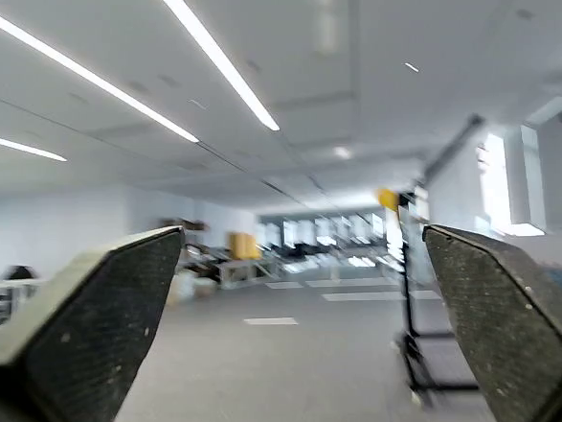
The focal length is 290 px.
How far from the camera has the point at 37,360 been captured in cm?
4.9

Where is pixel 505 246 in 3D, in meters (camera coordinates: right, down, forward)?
(0.053, 0.008, 0.066)

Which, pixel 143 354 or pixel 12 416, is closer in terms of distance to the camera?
pixel 12 416

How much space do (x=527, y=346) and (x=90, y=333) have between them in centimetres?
8.6

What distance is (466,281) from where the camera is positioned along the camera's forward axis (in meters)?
0.073

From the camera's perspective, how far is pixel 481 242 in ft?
0.230

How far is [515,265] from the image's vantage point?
60 mm

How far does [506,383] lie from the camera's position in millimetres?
59

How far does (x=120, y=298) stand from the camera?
68 millimetres

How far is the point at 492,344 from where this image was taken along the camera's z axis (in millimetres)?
63

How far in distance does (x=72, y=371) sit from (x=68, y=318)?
1.0 centimetres

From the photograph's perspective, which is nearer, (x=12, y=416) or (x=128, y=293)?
(x=12, y=416)

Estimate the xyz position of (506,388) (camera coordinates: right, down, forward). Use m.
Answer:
(0.049, 0.038, 0.059)

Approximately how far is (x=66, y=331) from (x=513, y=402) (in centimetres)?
9.0

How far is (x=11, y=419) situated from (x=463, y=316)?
0.315ft

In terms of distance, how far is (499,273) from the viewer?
0.200ft

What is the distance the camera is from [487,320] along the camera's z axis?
0.211 feet

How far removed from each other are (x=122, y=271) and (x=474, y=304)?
8.5 cm

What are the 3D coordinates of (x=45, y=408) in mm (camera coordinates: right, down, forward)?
(-41, 34, 50)
